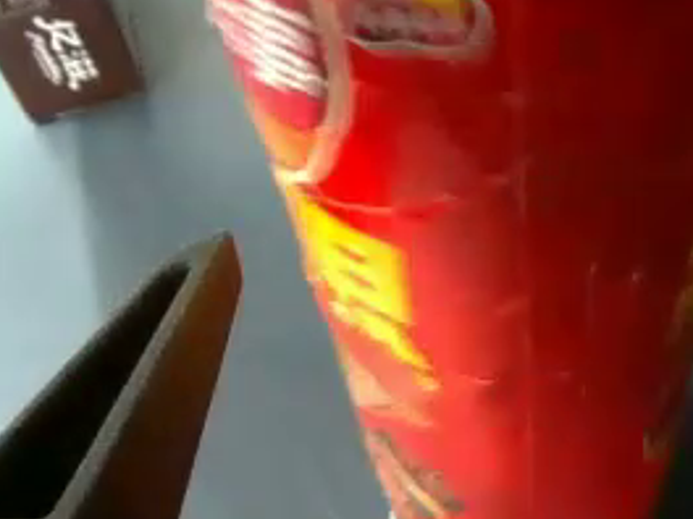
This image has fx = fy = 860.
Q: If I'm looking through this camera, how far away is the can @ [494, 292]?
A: 10.5 cm.
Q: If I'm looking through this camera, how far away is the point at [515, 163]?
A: 9.0 cm.
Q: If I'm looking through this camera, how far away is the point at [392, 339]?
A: 12.1 cm.
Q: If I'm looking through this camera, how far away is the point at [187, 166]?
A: 35.3 cm.
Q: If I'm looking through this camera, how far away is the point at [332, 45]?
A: 8.3 cm.
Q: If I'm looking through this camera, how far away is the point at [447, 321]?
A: 11.1 cm.
